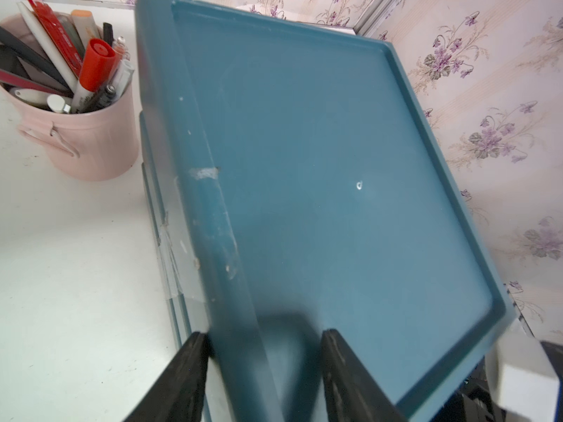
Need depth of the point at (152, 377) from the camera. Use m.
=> Around 0.237 m.
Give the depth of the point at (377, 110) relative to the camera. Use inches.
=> Roughly 6.5 in.
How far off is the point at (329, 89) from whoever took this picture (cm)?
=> About 14.6 cm.
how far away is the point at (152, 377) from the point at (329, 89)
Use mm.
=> Roughly 297 mm in a straight line.
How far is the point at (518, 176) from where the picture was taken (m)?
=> It's 0.566 m away.
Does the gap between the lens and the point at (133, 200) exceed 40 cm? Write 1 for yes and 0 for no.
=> 0
